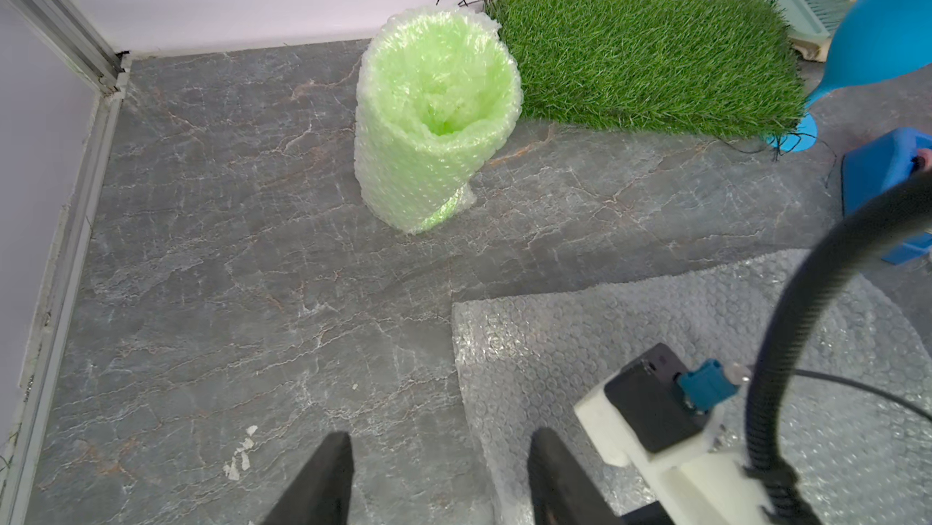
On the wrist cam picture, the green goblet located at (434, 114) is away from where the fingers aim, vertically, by 5.0 cm up.
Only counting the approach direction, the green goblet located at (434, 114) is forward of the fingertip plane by 19.4 cm.
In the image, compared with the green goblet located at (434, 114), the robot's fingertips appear lower.
